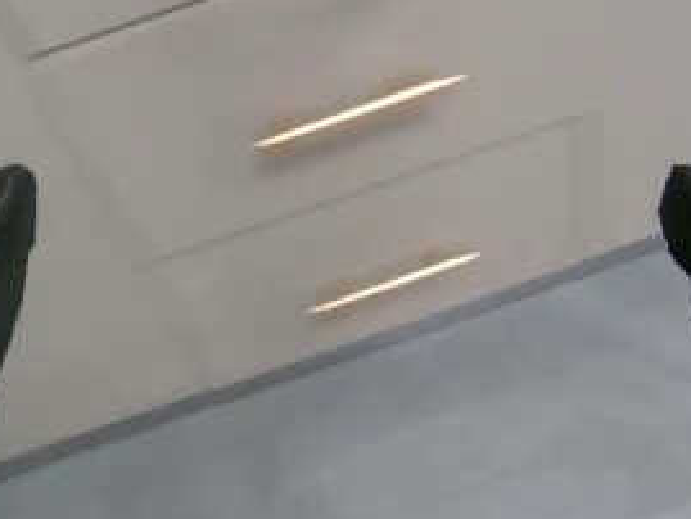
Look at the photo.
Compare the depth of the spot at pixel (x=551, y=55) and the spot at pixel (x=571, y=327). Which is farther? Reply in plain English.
From the camera's viewpoint, the farther of the spot at pixel (x=551, y=55) and the spot at pixel (x=571, y=327) is the spot at pixel (x=571, y=327).
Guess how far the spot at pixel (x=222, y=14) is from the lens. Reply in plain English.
The spot at pixel (x=222, y=14) appears at a camera distance of 55.1 centimeters.
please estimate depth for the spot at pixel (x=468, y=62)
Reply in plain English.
The spot at pixel (x=468, y=62) lies at roughly 66.3 centimeters from the camera.
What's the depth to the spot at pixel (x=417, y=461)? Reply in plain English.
Measured from the camera, the spot at pixel (x=417, y=461) is 85.9 centimeters away.
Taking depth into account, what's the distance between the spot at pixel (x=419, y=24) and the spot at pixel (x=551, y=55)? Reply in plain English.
The 3D distance between the spot at pixel (x=419, y=24) and the spot at pixel (x=551, y=55) comes to 13.5 centimeters.
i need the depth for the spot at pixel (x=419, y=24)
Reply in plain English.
Looking through the camera, the spot at pixel (x=419, y=24) is about 61.6 centimeters away.
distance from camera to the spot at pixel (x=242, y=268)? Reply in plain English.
In this image, the depth of the spot at pixel (x=242, y=268) is roughly 75.8 centimeters.
